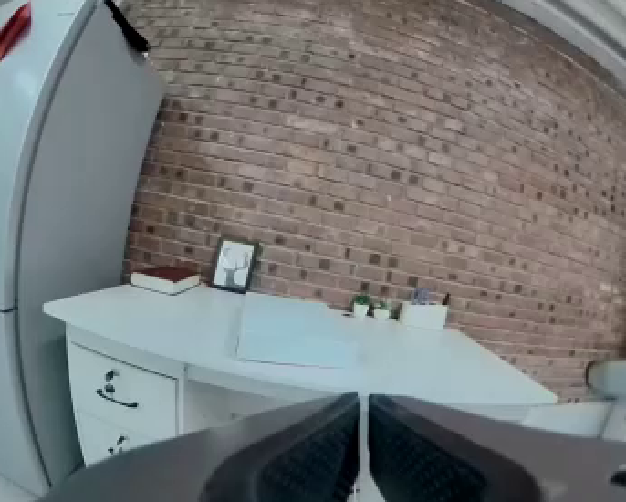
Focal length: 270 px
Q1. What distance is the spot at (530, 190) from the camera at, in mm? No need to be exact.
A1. 1067 millimeters

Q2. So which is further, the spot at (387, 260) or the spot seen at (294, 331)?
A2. the spot at (387, 260)

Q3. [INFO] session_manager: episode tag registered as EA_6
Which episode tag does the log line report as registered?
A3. The registered episode tag is EA_6.

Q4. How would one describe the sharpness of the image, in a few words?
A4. Somewhat soft, lacking fine detail.

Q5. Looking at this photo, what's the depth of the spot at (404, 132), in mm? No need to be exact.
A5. 1077 millimeters

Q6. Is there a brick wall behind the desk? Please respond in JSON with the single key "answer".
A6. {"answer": "yes"}

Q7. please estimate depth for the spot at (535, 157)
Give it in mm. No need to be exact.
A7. 1062 millimeters

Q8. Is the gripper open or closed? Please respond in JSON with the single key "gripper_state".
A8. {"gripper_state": "closed"}

